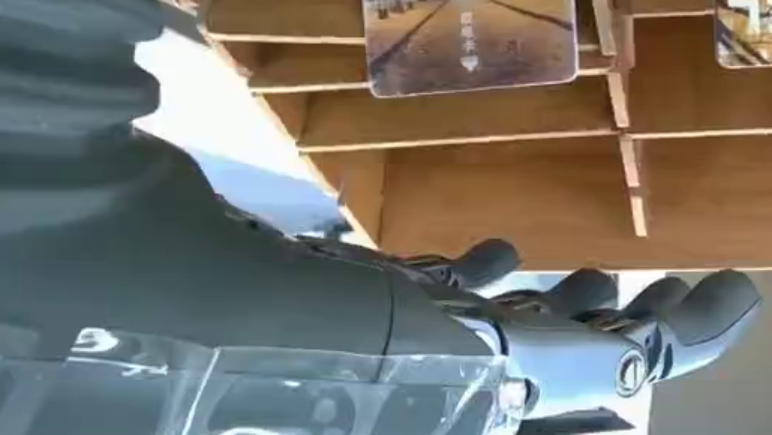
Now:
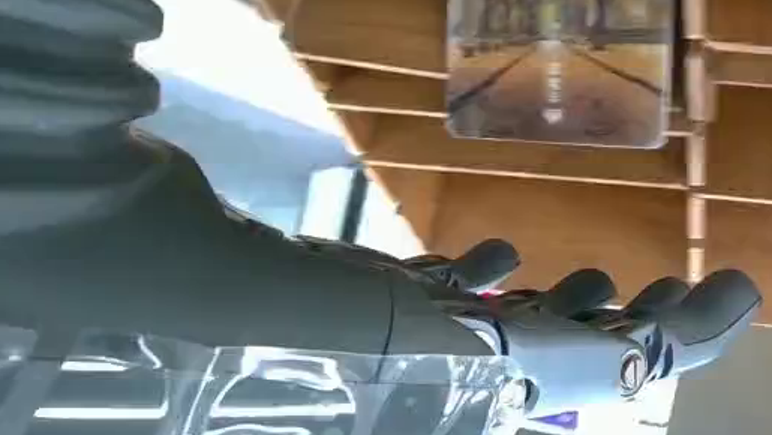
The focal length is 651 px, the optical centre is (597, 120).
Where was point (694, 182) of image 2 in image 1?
[621, 122]
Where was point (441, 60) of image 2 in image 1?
[358, 28]
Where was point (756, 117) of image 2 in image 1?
[675, 59]
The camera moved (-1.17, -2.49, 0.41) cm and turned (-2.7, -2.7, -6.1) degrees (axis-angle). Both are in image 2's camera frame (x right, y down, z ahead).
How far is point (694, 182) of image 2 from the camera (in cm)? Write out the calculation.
In image 1: (621, 122)
Lens distortion: small
With the camera's turn undone = (621, 122) rotated by (2.7, 2.7, 6.1) degrees = (653, 96)
Parallax in y = 96 − 182 = -86 px
Pixels from centre = 96 − 120 = -24 px
Depth = (focal length × move down − pixels from centre × move ahead) ÷ parallax = (651 × (-2.49) − (-24) × 0.41) ÷ (-86) = (-1620.99 − (-9.84)) ÷ (-86) = -1611.15 ÷ (-86) = 18.7 cm
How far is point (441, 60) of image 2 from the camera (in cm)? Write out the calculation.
In image 1: (358, 28)
Lens distortion: small
With the camera's turn undone = (358, 28) rotated by (2.7, 2.7, 6.1) degrees = (403, -25)
Parallax in y = -25 − 60 = -85 px
Pixels from centre = -25 − 120 = -145 px
Depth = (focal length × move down − pixels from centre × move ahead) ÷ parallax = (651 × (-2.49) − (-145) × 0.41) ÷ (-85) = (-1620.99 − (-59.45)) ÷ (-85) = -1561.54 ÷ (-85) = 18.4 cm
